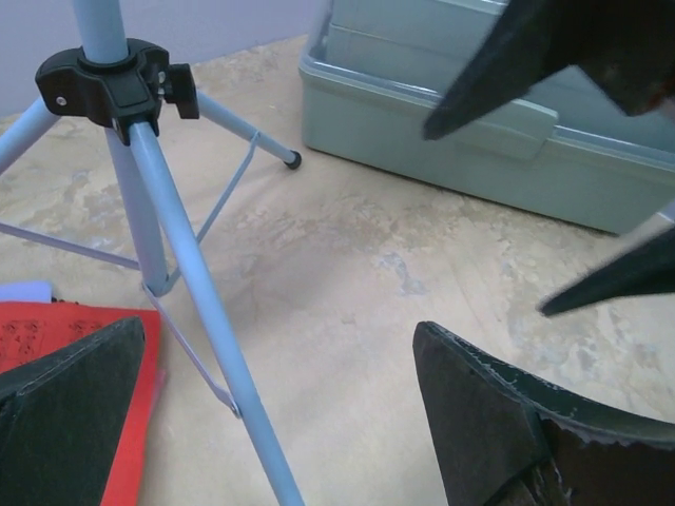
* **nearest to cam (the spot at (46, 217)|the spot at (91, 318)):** the spot at (91, 318)
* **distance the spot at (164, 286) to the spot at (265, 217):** 16.2cm
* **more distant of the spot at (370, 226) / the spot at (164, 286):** the spot at (370, 226)
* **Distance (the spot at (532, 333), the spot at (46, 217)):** 48.2cm
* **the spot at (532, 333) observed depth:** 44.4cm
